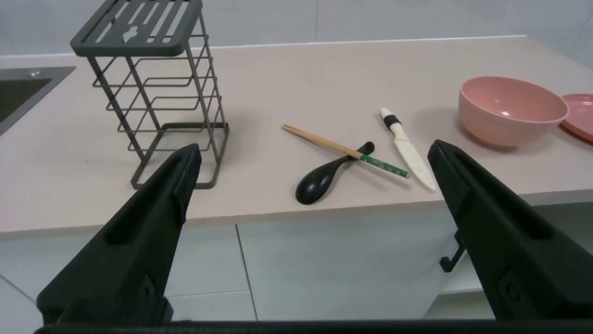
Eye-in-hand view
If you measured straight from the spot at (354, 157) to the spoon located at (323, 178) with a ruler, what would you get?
A string stretched from the spot at (354, 157) to the spoon located at (323, 178) would measure 6.9 centimeters.

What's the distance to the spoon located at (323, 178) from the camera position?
Measured from the camera, the spoon located at (323, 178) is 40.3 centimeters away.

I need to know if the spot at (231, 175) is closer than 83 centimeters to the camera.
Yes.

